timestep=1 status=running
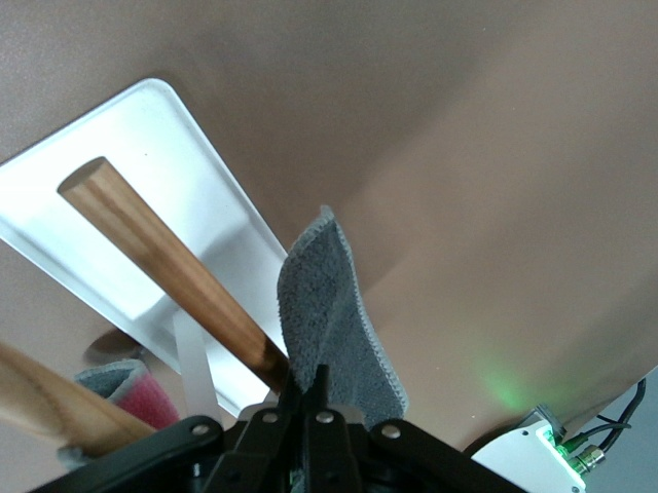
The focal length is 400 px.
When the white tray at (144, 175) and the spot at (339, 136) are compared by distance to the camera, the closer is the white tray at (144, 175).
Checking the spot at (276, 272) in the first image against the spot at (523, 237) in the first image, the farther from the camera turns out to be the spot at (523, 237) in the first image.
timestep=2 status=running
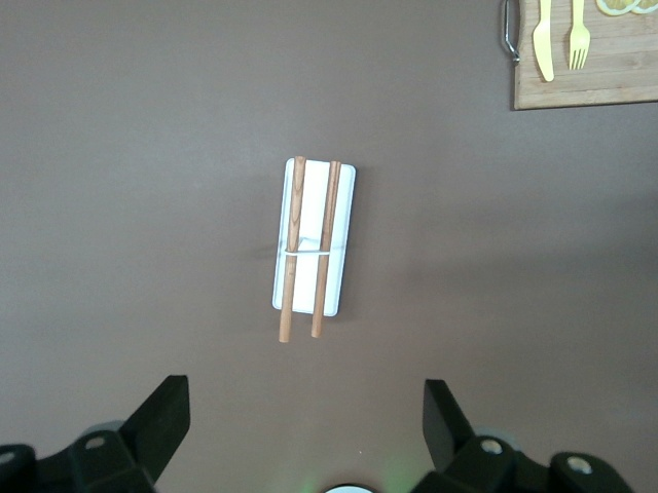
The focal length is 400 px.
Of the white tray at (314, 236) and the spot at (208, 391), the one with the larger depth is the spot at (208, 391).
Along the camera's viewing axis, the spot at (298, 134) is 60.1 cm out.
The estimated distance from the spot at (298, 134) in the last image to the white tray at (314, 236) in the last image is 16.2 cm.
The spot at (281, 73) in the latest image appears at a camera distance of 58.7 cm.
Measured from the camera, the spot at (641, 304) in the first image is 49.5 cm away.
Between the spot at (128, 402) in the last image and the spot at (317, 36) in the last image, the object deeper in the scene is the spot at (128, 402) in the last image.
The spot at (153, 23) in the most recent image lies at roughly 58.4 cm from the camera.
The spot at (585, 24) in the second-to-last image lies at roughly 25.6 cm from the camera.
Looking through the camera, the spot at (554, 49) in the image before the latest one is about 25.7 cm away.
